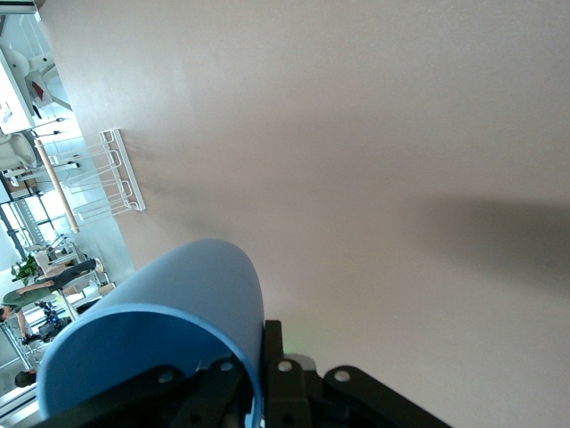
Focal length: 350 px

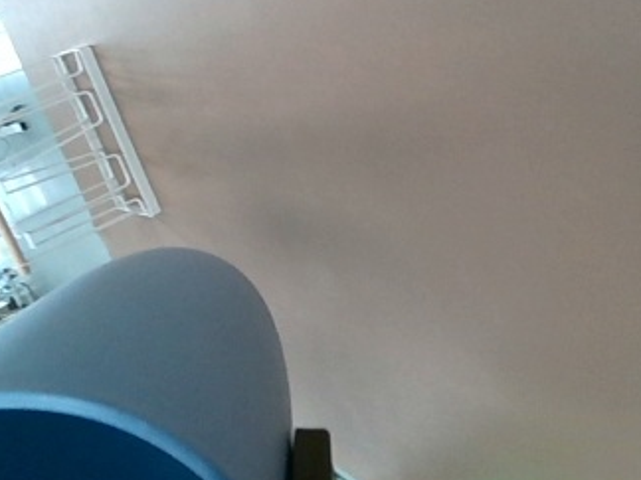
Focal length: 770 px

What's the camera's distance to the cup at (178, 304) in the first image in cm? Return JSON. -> {"result_cm": 11.4}
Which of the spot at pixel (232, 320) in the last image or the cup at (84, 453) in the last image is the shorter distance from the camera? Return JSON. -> {"result": "spot at pixel (232, 320) in the last image"}
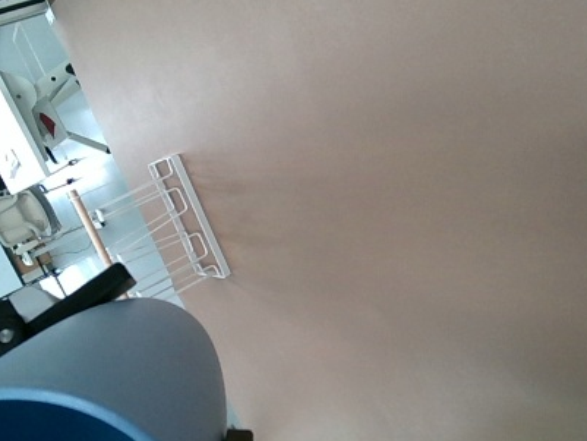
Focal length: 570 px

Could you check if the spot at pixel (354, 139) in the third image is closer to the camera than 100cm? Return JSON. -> {"result": true}
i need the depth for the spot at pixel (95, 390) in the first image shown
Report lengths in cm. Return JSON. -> {"result_cm": 14.8}
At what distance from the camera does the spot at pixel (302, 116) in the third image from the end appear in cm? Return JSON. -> {"result_cm": 42.2}
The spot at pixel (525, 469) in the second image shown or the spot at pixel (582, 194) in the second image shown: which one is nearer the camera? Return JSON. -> {"result": "spot at pixel (582, 194) in the second image shown"}
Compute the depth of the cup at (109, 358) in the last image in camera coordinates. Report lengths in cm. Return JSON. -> {"result_cm": 13.2}
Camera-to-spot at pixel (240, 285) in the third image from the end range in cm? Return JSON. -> {"result_cm": 15.6}
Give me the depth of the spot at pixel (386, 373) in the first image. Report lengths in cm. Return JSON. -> {"result_cm": 49.2}
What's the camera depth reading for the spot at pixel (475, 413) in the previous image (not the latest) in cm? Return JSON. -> {"result_cm": 59.8}
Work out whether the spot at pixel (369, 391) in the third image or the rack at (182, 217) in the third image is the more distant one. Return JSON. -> {"result": "rack at (182, 217) in the third image"}
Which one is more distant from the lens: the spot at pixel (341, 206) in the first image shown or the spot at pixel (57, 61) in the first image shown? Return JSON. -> {"result": "spot at pixel (57, 61) in the first image shown"}
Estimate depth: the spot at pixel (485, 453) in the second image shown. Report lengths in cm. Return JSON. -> {"result_cm": 61.8}
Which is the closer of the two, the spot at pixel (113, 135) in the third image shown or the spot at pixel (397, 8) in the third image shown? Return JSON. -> {"result": "spot at pixel (397, 8) in the third image shown"}
